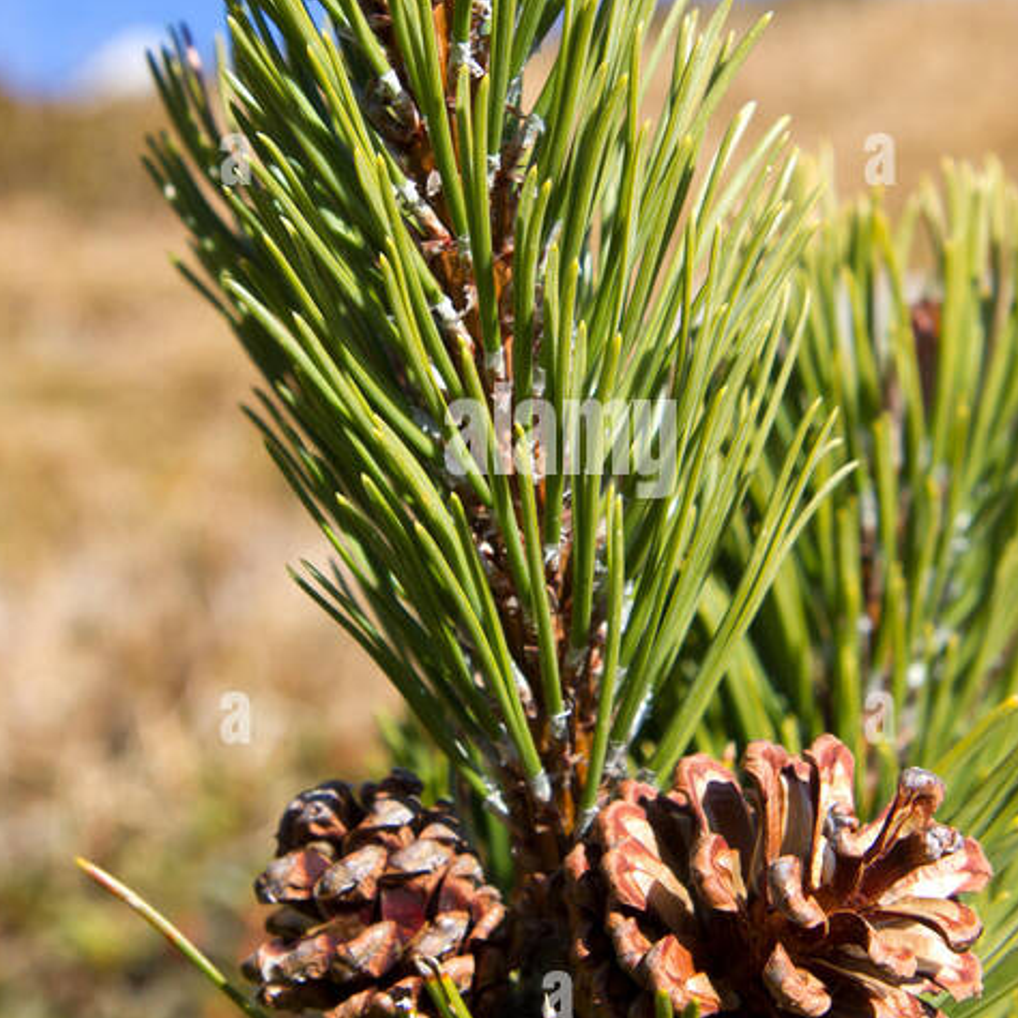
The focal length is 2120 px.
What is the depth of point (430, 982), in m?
0.228
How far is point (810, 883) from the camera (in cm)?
21.9
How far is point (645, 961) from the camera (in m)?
0.218
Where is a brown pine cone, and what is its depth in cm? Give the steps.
Location: (776, 939)
Edges: (578, 963), (978, 918)
Apparent size = √((978 − 578)² + (963 − 918)²) = 403 px
Physical size ≈ 4.2 cm
Distance from the camera = focal length × physical size / apparent size = 2120 × 4.2 / 403 = 22.1 cm
